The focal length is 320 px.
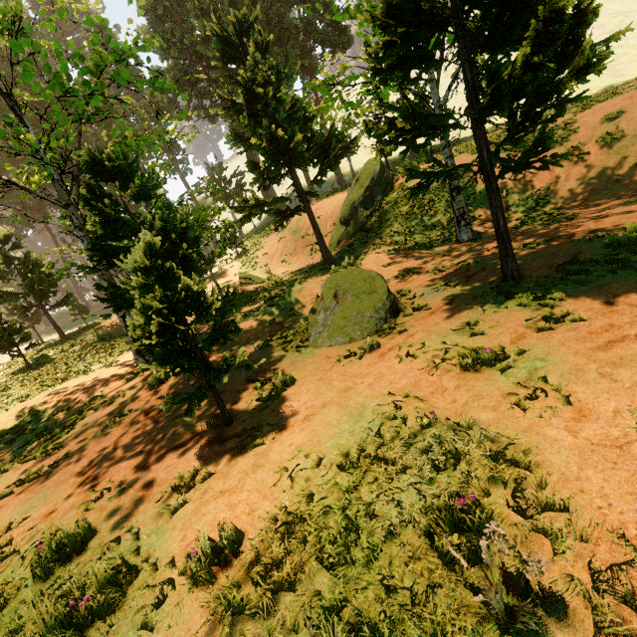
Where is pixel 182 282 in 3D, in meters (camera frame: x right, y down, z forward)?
(-2.15, -0.57, 5.04)

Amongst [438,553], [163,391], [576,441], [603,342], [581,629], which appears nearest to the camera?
[581,629]

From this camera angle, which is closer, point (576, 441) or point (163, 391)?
point (576, 441)

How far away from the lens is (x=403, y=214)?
17.2 m

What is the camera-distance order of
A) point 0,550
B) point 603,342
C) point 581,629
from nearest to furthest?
point 581,629 < point 603,342 < point 0,550

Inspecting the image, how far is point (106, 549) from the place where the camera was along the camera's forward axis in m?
4.14

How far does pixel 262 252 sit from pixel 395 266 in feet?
58.3

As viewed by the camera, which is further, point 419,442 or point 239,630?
point 419,442

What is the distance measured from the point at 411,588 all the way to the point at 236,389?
18.8ft

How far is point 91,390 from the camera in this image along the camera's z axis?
37.3 ft

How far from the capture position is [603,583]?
7.26 feet

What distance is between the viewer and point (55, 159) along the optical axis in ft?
29.7

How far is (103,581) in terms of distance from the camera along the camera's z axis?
3449mm

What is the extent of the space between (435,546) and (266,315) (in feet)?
32.7

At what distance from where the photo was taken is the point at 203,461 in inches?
208

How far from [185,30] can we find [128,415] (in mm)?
48859

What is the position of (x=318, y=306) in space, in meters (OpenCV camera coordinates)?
(-0.02, -0.38, 9.83)

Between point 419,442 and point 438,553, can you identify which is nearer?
point 438,553

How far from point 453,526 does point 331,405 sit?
291 cm

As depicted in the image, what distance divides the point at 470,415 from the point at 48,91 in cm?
1358

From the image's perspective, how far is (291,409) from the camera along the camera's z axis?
5.88m

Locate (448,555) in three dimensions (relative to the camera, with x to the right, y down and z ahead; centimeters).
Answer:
(105, 192, 257)

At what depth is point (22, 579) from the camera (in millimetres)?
4180
